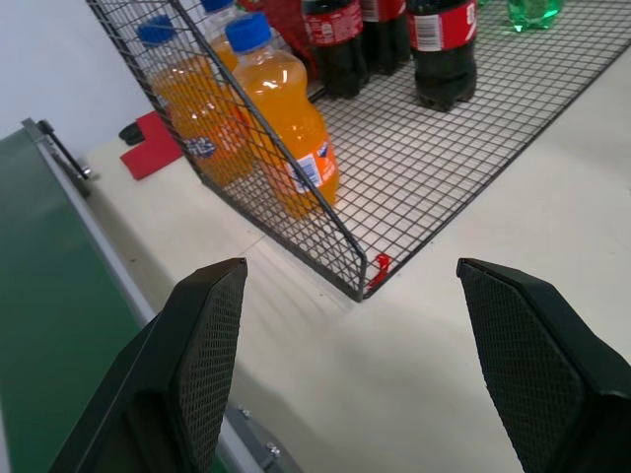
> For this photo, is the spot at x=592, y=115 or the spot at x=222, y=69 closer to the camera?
The spot at x=222, y=69 sits closer.
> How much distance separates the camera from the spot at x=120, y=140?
Its depth is about 56.5 cm.
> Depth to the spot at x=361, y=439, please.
Somewhere near 21.3 cm.
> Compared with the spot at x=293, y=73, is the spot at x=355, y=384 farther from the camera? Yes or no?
no
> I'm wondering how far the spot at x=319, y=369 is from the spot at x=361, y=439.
They're about 5.0 cm apart.
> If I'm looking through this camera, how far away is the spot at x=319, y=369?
About 24.8 cm from the camera.
